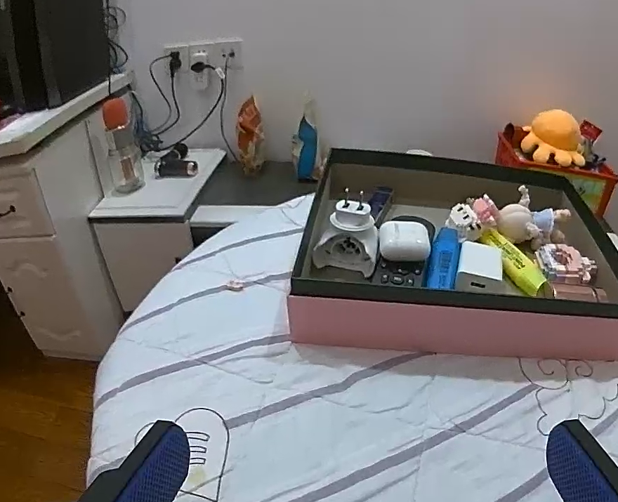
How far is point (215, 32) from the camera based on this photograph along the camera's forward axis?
3.713 feet

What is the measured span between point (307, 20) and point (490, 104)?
1.905ft

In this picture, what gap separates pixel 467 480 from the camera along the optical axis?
0.22m

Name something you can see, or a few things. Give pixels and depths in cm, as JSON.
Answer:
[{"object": "white plug adapter", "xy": [348, 241], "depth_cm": 37.2}, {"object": "white earbud case", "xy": [404, 239], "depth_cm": 35.6}, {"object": "blue stick", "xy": [443, 257], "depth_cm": 36.8}, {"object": "yellow highlighter", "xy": [515, 260], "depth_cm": 36.4}]

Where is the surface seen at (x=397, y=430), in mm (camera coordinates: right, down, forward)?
(55, 113, 253)

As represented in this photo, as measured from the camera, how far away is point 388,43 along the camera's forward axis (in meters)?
1.10

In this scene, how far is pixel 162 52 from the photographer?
117.0 cm

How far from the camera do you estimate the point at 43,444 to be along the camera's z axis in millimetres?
970

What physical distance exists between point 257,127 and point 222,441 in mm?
1077

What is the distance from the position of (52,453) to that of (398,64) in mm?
1449

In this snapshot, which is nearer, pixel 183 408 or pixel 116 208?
pixel 183 408

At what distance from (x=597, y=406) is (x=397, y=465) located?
0.16m

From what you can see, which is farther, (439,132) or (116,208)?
(439,132)

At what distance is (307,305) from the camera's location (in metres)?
0.30

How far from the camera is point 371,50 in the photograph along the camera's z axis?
1.12 meters

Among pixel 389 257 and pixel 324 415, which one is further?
pixel 389 257

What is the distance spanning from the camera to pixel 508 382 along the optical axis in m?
0.28

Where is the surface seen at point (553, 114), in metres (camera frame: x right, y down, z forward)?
(0.640, -0.390, 0.995)
